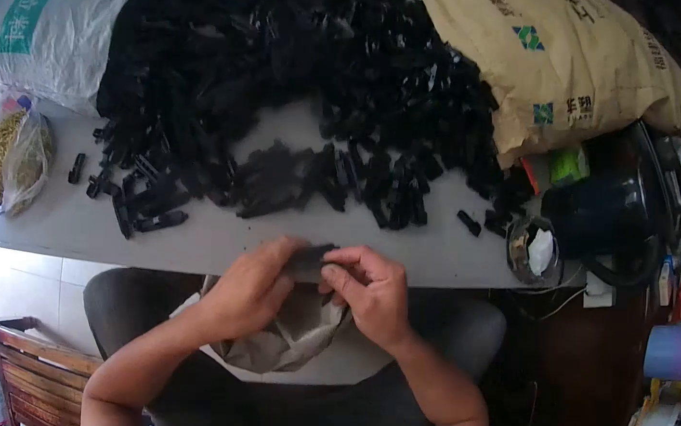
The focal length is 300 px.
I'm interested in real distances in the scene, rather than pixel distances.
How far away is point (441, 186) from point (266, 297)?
0.314 meters

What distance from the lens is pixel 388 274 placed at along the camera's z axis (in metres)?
0.306

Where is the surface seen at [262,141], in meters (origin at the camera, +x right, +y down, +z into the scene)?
(-0.104, -0.099, 0.387)

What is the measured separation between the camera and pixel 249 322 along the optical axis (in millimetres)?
269

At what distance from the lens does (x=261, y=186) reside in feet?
1.232

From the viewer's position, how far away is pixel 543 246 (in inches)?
16.44

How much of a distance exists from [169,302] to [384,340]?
344 mm

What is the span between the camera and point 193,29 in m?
0.325

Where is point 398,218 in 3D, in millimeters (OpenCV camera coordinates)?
(81, 7, 405)

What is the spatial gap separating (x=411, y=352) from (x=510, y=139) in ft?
1.221

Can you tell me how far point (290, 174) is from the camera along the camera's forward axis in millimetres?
387

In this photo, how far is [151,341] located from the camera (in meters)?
0.254

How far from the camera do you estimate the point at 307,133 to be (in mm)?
400

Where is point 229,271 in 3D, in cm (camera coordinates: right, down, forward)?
(-11.6, 6.1, 29.3)

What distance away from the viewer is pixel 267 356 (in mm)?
470

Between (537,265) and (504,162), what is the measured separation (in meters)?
0.181

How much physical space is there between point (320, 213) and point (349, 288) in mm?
119

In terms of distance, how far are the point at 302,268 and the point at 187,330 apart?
5.77 inches
